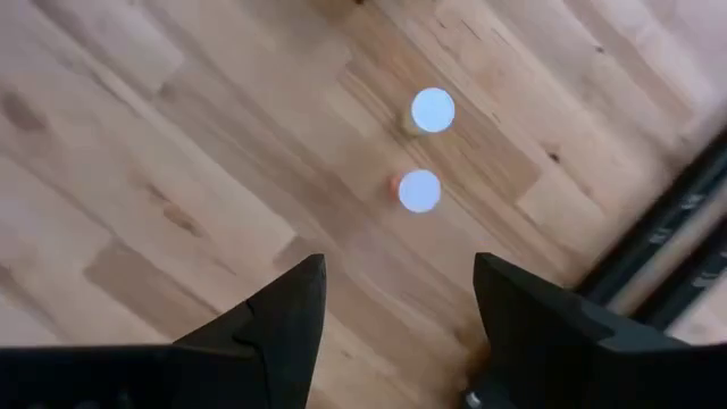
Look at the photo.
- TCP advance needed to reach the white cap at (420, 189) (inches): 4.4
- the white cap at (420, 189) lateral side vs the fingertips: right
